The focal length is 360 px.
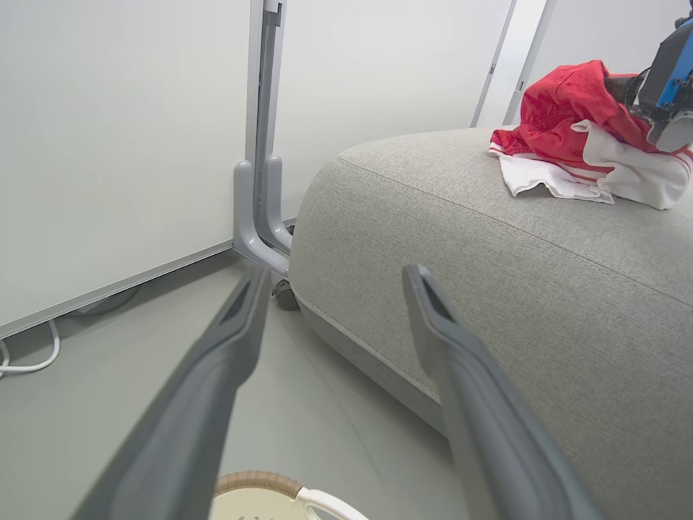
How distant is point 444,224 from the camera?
361 mm

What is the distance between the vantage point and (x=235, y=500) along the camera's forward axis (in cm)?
28.0

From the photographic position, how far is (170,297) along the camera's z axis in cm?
66.5

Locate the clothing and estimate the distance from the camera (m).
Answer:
(557, 109), 0.368 m

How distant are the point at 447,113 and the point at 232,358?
1320mm

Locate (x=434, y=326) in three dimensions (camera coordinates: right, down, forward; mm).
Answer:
(20, 14, 78)

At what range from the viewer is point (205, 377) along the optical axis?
7.0cm

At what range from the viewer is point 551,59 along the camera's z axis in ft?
4.008

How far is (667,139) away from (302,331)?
55.9 cm

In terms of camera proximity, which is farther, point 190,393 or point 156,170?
point 156,170

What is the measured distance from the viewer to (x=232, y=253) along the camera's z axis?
806mm

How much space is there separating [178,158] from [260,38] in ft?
0.796

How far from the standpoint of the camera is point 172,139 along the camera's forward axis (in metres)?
0.525

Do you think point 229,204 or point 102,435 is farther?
point 229,204

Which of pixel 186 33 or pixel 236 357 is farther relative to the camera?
pixel 186 33

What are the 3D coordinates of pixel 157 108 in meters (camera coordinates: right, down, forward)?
(-0.267, -0.214, 0.488)

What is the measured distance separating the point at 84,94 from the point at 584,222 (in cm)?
56.9

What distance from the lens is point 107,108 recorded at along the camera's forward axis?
17.23 inches
